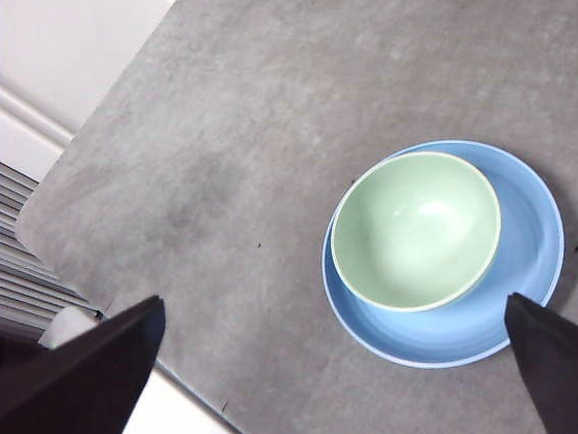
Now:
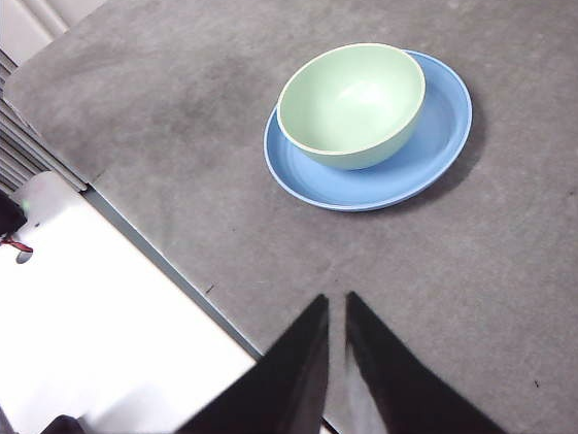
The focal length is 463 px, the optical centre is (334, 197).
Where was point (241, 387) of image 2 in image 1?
on the gripper
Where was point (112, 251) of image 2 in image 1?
hidden
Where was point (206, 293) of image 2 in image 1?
[222, 411]
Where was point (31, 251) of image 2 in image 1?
hidden
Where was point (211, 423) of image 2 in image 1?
on the gripper
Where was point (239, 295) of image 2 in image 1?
[251, 408]
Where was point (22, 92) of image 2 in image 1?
[30, 231]
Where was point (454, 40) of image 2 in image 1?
[403, 93]
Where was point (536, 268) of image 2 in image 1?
hidden
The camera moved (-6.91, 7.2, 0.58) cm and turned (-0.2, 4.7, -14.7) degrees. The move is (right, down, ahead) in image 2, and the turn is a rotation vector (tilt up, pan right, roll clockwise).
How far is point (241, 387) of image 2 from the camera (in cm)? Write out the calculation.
In image 1: it moves with the camera, so can't triangulate
Depth ≈ 7.8 cm
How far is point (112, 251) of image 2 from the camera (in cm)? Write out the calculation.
In image 1: hidden, so can't triangulate
Depth ≈ 45.3 cm
